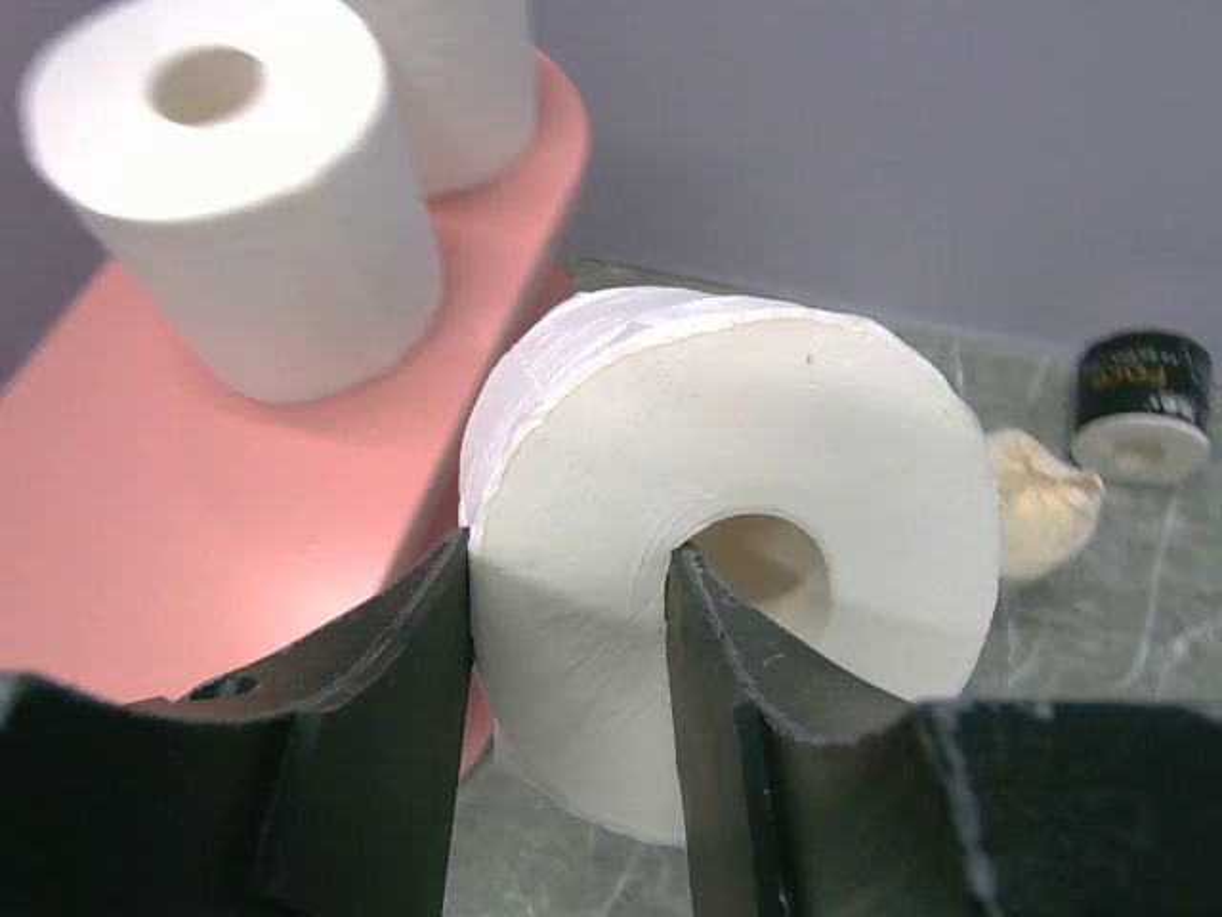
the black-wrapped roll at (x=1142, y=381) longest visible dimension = 5.3 inches.
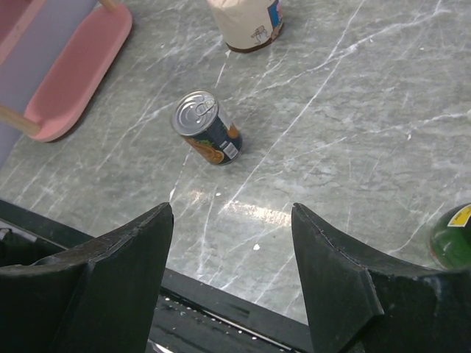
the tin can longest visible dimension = 4.8 inches.
